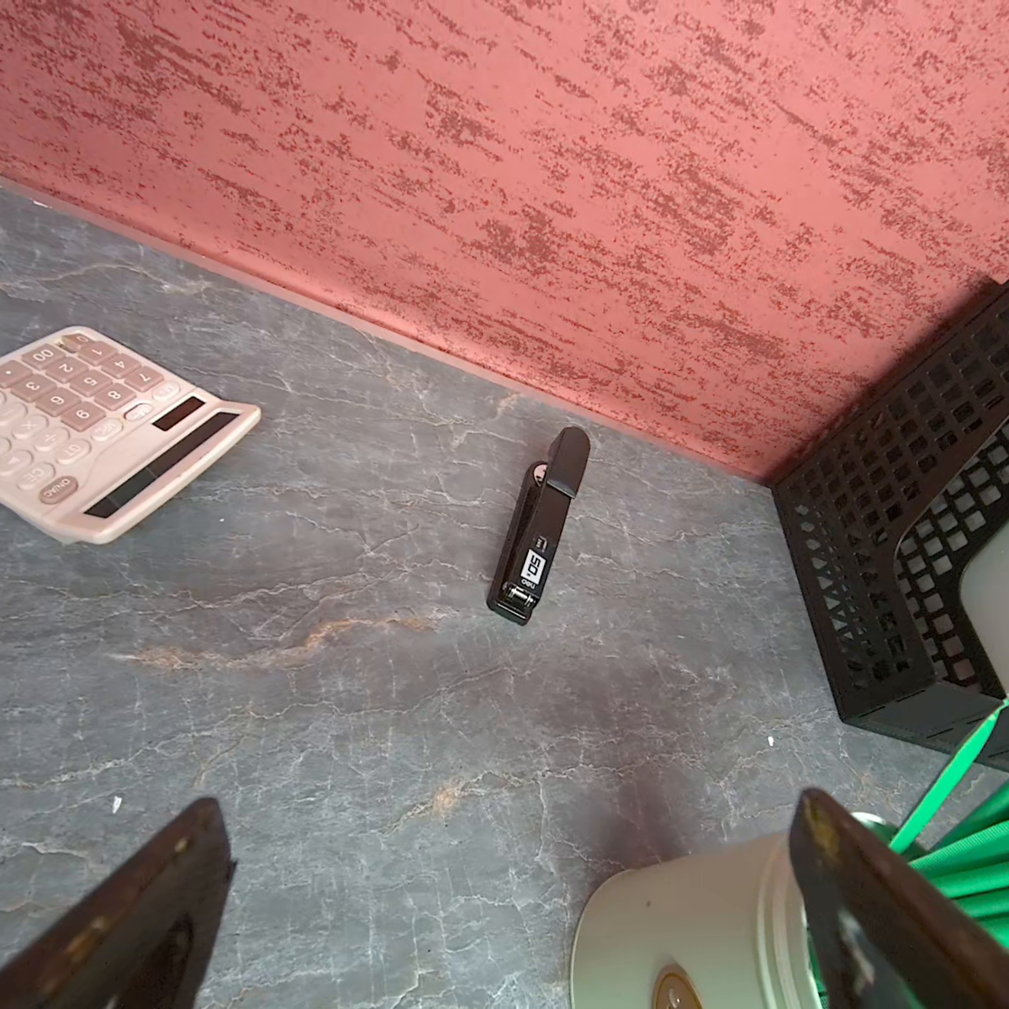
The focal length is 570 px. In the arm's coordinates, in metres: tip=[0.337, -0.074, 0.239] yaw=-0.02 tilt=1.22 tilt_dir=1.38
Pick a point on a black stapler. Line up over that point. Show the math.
Black stapler: at (551, 485)
Going straight down, the gripper lands at: (289, 949)
Offset right in the picture ≈ 0.117 m
Offset up in the picture ≈ 0.259 m
Picture right, in the arm's axes = (cos(yaw), sin(yaw)) = (cos(-0.02), sin(-0.02)) = (1.000, -0.020)
Picture up, in the arm's axes = (-sin(yaw), cos(yaw)) = (0.020, 1.000)
Move = offset right · picture right + offset up · picture up = 0.117 · (1.000, -0.020) + 0.259 · (0.020, 1.000) = (0.122, 0.257) m
New position = tip + move = (0.337, -0.074) + (0.122, 0.257) = (0.459, 0.183) m
Distance to move = √(0.122² + 0.257²) = 0.284 m
Lined up to begin with (within 0.02 m)? 0.284 ≥ 0.02, so no
